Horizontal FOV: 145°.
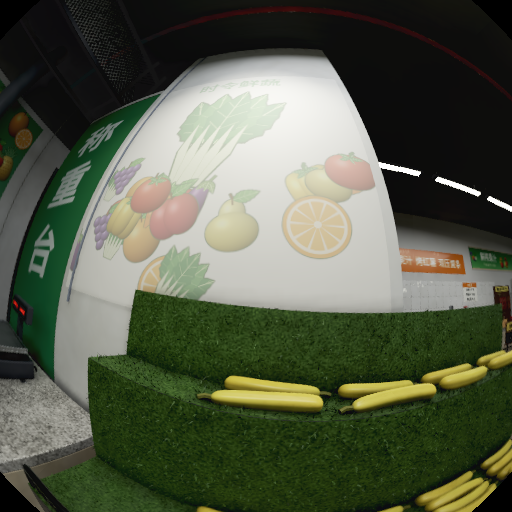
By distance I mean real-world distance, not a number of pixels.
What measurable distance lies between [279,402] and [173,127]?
975 mm

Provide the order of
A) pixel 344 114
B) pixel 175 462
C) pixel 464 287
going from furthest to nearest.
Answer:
pixel 464 287 → pixel 344 114 → pixel 175 462

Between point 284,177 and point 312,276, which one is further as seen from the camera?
point 284,177

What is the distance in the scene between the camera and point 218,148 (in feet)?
1.959

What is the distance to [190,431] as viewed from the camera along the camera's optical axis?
0.700ft

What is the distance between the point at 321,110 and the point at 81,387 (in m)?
1.329

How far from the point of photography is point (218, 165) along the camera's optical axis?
568 millimetres

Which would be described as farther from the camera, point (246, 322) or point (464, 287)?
point (464, 287)

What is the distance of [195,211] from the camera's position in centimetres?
51.9

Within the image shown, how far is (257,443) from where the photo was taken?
200 millimetres

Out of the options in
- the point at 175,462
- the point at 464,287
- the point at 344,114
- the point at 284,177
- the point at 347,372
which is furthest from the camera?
the point at 464,287

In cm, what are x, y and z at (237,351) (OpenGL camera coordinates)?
(-3.6, -18.8, -36.6)

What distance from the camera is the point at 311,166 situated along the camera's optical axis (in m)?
0.525

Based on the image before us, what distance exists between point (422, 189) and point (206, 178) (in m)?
3.428

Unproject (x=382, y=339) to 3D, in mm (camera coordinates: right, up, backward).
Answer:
(260, -172, -334)

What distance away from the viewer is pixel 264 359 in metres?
0.355

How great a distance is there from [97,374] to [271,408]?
1.074 feet

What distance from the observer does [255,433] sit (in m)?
0.207

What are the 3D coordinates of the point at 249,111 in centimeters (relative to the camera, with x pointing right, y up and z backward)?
(-2.6, 57.6, -66.1)

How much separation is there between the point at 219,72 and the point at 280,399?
1567 mm

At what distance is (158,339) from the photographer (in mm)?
390

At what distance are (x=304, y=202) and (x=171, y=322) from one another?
426mm

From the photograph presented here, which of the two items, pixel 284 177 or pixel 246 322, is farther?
pixel 284 177
